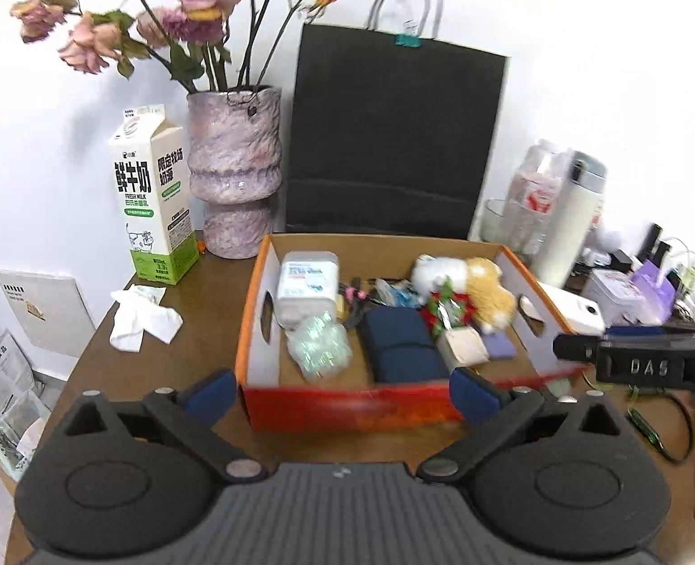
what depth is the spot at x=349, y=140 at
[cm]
Around 37.6 cm
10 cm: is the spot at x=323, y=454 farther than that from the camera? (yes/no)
Yes
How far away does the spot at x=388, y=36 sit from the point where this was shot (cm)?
Around 31.2 cm
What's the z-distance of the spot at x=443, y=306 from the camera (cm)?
Around 36.4 cm
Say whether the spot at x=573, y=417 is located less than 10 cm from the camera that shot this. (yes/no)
Yes
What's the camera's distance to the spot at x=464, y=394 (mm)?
Around 122 mm
